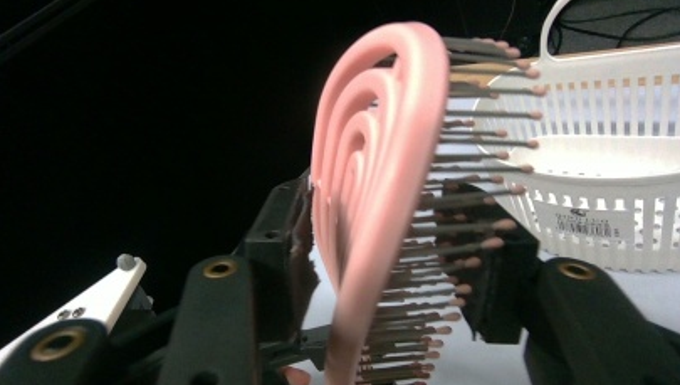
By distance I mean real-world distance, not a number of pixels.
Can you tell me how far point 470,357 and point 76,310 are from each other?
234 millimetres

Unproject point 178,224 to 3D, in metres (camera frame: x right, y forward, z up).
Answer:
(-0.535, 1.207, -0.105)

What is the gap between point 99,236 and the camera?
102.3cm

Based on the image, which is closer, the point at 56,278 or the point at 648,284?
the point at 648,284

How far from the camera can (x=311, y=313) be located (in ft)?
1.140

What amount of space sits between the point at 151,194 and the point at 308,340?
1.107m

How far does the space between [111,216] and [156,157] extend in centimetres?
21.2

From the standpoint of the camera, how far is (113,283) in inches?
6.02

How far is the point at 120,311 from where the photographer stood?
0.142 metres

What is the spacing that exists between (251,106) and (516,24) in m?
1.042

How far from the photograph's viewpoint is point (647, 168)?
0.271 m

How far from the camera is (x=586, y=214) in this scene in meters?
0.207

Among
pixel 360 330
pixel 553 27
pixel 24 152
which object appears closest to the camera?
pixel 360 330

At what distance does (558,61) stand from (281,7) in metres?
1.228

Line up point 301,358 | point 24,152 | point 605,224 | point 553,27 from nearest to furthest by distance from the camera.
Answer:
1. point 301,358
2. point 605,224
3. point 24,152
4. point 553,27

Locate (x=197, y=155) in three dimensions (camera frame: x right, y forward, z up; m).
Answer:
(-0.474, 1.208, 0.123)

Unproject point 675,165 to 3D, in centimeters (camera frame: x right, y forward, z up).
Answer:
(24.1, 26.1, 1.9)

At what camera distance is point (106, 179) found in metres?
1.011

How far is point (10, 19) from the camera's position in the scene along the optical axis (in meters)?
0.785

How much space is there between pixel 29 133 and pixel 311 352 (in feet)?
3.368

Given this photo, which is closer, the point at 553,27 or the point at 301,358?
the point at 301,358

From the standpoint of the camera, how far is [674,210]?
7.24 inches

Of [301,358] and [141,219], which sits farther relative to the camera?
[141,219]
